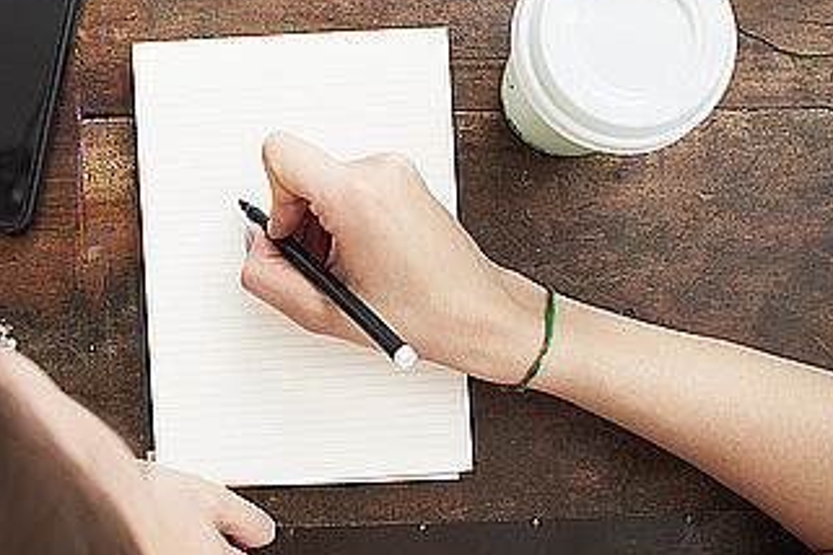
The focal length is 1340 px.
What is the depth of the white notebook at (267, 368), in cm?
89.8
